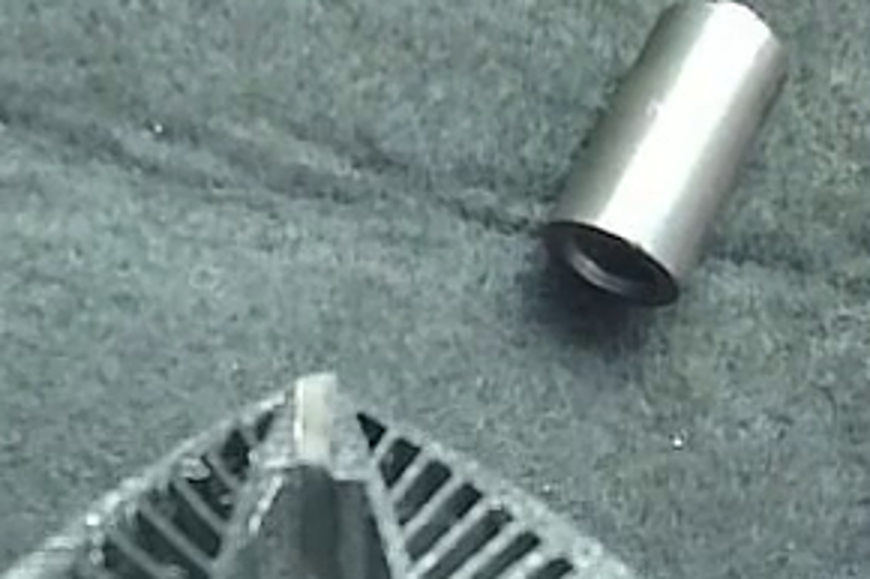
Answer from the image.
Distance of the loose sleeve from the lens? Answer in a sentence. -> The estimated depth of the loose sleeve from the camera is 15.3 cm.
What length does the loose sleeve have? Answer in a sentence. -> The estimate for the length of the loose sleeve is 3.7 cm.
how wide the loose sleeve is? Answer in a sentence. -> The estimated width of the loose sleeve is 1.7 cm.
